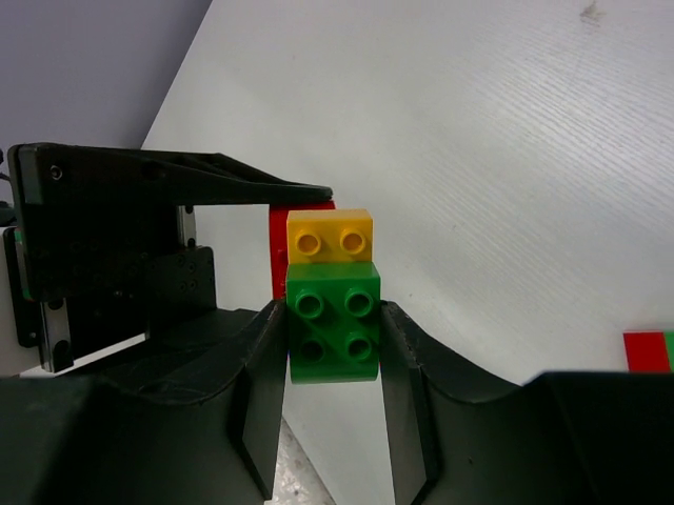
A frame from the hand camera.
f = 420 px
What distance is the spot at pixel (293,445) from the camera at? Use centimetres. Close to 41.6 cm.
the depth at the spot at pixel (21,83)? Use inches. Somewhere near 22.3 in.
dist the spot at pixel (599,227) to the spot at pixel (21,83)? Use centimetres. Just about 71.0 cm.
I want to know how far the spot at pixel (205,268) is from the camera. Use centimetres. Around 23.9 cm.
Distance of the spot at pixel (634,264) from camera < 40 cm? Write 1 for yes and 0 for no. 1
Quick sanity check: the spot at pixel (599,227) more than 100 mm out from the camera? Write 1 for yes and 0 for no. 1
